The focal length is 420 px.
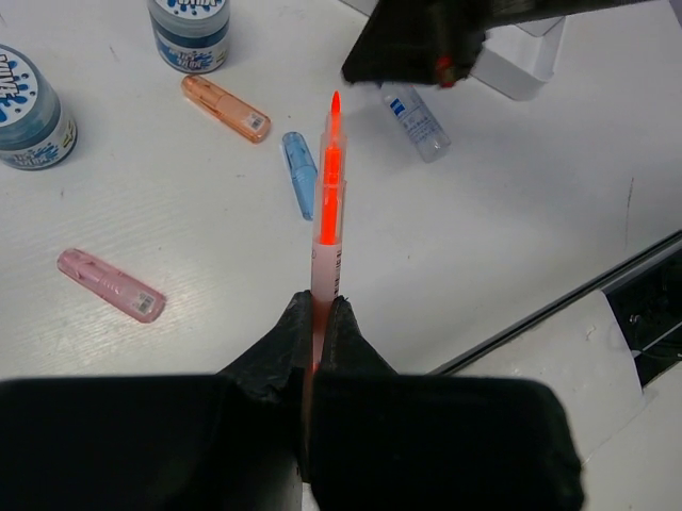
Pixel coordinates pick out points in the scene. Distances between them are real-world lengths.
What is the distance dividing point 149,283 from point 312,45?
28.0 centimetres

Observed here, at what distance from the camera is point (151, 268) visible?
1.134 feet

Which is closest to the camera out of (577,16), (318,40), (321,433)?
(321,433)

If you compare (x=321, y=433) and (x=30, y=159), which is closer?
(x=321, y=433)

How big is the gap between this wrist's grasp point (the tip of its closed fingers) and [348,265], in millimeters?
246

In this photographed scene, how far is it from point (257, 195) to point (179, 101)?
10.9 cm

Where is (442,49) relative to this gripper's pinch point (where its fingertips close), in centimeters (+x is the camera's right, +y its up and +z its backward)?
(6.5, 13.8, -9.0)

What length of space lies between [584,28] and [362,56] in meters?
0.420

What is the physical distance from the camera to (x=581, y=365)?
0.448 m

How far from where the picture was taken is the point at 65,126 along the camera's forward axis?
1.046 ft

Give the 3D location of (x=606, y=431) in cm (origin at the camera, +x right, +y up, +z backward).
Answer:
(28.8, -18.7, -44.7)

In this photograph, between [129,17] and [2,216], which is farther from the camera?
[129,17]

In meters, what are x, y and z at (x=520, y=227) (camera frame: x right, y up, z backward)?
(0.197, 0.035, -0.457)

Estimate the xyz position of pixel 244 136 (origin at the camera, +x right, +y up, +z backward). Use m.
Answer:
(-0.089, 0.113, -0.384)

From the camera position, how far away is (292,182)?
388 mm

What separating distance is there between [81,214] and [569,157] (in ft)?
1.685

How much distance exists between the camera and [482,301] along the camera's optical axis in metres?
0.430

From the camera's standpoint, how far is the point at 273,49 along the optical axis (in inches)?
16.01

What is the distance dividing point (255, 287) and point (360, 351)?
0.286 metres

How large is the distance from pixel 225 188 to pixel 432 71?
0.669ft

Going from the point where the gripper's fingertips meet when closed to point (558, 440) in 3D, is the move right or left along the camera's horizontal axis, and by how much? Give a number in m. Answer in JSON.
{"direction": "right", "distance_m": 0.023}

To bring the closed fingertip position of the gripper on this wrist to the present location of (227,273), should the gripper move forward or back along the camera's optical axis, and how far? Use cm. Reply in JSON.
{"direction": "forward", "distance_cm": 21.3}

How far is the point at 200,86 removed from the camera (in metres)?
0.370

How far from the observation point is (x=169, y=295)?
13.64 inches

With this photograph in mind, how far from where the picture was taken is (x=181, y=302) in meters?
0.348

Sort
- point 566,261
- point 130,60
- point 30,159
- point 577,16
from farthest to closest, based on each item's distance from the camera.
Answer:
point 577,16 > point 566,261 > point 130,60 > point 30,159
